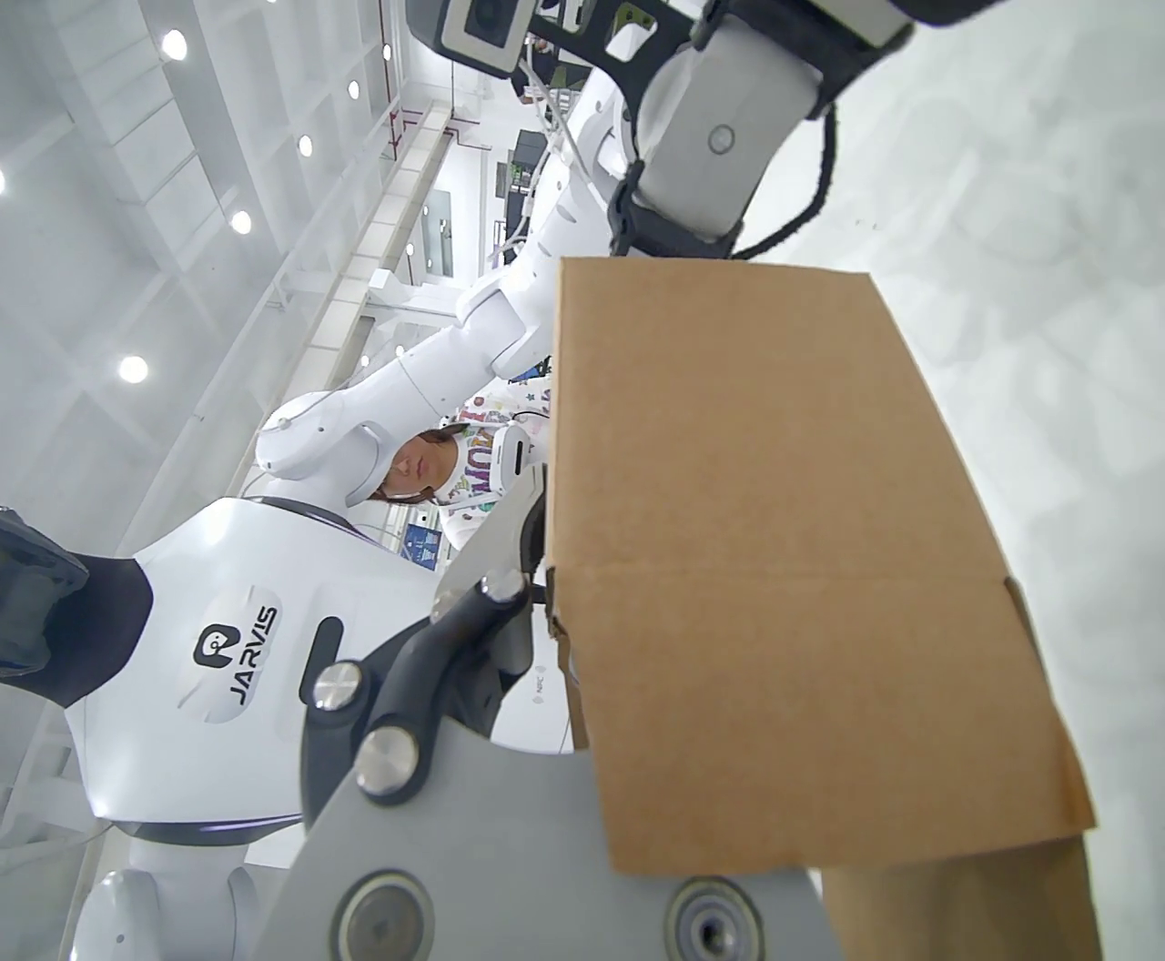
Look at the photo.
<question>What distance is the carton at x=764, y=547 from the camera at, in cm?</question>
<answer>~6.6cm</answer>
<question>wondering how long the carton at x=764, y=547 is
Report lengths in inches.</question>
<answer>~4.4in</answer>
